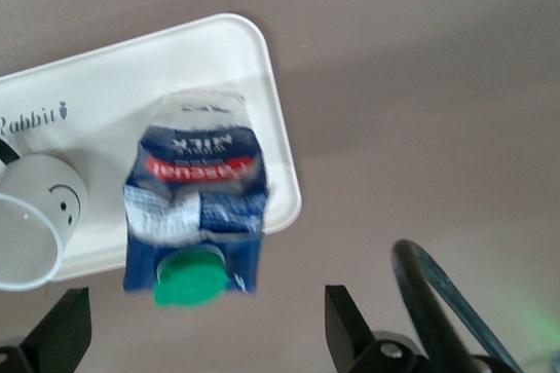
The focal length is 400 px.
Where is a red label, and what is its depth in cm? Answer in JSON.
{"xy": [232, 171], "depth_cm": 20.2}
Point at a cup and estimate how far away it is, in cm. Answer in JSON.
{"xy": [6, 233], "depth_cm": 36.5}
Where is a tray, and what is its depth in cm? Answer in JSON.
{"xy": [79, 109], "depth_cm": 36.5}
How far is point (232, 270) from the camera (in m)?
0.189
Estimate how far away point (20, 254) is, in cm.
35.9
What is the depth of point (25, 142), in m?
0.377
